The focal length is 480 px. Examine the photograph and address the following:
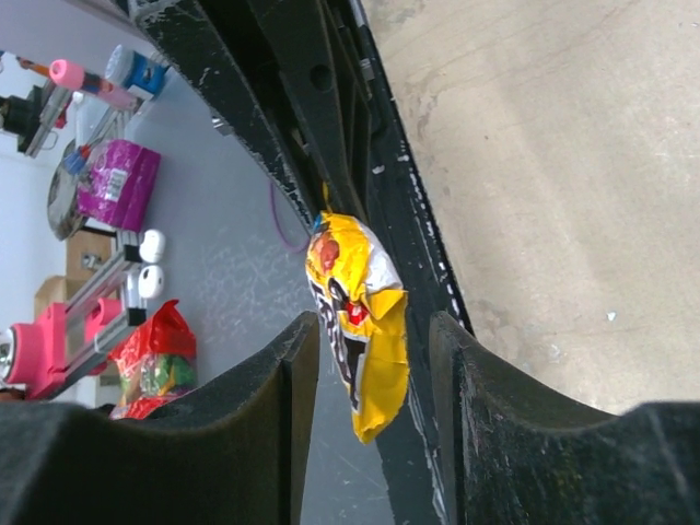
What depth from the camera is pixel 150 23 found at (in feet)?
0.491

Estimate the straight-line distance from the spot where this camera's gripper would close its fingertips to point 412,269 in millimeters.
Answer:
258

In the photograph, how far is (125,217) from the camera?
0.752 meters

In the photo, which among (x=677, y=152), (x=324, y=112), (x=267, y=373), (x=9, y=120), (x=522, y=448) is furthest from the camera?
(x=9, y=120)

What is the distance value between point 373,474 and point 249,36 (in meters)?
0.351

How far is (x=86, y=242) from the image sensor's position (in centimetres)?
271.9

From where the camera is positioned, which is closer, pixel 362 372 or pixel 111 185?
pixel 362 372

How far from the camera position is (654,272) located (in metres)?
0.278

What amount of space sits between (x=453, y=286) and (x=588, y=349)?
11.3 cm

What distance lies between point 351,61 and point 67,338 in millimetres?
904

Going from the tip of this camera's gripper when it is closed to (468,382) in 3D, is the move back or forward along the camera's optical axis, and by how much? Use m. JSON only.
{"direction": "back", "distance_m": 0.063}

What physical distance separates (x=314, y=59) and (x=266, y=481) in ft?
0.439

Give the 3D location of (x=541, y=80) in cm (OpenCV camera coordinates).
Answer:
(14.4, -13.7, 34.9)

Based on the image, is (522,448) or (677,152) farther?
(677,152)

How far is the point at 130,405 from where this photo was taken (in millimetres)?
576

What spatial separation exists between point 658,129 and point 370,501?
13.90 inches

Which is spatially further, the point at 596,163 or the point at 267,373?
the point at 596,163

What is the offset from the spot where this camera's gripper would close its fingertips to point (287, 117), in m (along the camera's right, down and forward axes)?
(-0.031, -0.071, 0.028)

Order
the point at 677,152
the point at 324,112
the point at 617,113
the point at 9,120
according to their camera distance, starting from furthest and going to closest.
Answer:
1. the point at 9,120
2. the point at 617,113
3. the point at 677,152
4. the point at 324,112

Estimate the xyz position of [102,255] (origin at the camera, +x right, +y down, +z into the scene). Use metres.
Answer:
(-1.415, -0.039, 2.804)

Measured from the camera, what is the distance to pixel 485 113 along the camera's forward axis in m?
0.380

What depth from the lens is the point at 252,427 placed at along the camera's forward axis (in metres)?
0.071

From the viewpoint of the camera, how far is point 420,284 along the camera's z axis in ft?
1.299

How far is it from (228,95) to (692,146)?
27.0 cm

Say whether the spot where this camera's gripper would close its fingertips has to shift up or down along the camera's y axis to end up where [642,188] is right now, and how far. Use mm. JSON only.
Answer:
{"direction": "up", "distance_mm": 65}

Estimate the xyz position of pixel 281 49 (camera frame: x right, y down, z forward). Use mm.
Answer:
(-22, -70, 159)

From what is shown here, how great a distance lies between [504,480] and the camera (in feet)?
0.201
